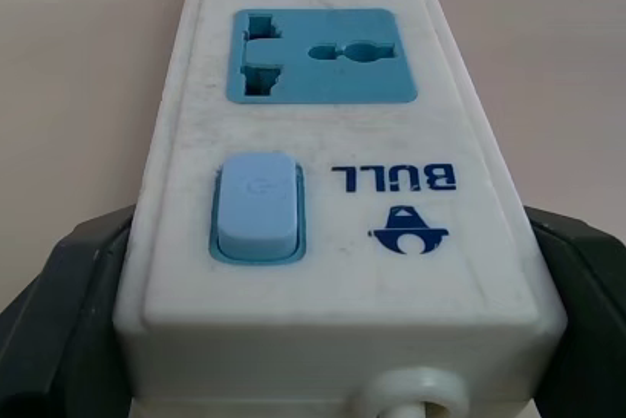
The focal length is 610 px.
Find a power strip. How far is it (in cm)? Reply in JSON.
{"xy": [337, 270], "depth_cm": 7.6}
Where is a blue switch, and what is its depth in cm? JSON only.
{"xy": [257, 224], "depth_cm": 7.9}
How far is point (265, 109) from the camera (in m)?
0.102
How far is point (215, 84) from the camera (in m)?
0.108
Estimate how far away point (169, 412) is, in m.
0.086
